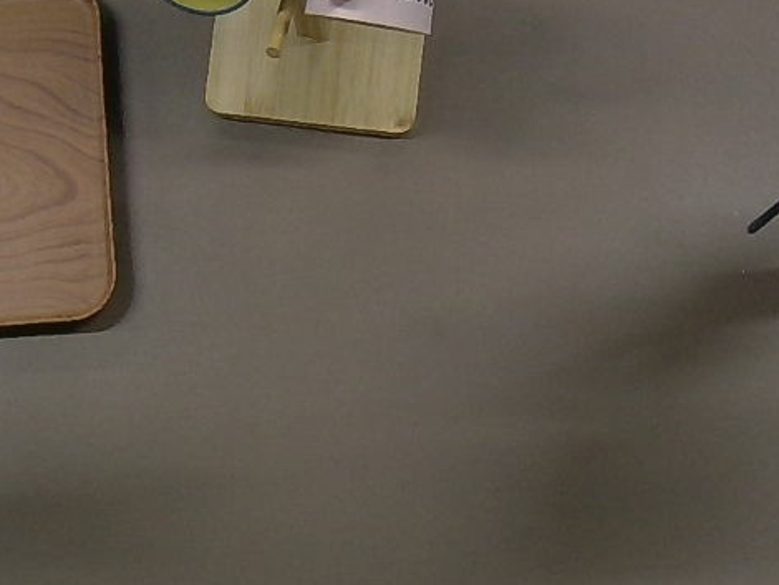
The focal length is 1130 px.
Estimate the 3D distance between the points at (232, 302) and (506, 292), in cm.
20.8
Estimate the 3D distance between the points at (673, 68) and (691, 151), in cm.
6.7
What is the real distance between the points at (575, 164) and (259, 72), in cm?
25.3
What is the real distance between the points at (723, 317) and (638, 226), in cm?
9.5
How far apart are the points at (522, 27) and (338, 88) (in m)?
0.152
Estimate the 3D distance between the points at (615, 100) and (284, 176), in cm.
26.3
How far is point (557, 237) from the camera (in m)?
0.861
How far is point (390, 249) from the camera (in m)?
0.861
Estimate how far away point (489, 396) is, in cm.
85.0
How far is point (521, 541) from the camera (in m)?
0.844
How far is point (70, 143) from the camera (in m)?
0.858
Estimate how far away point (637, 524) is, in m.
0.847
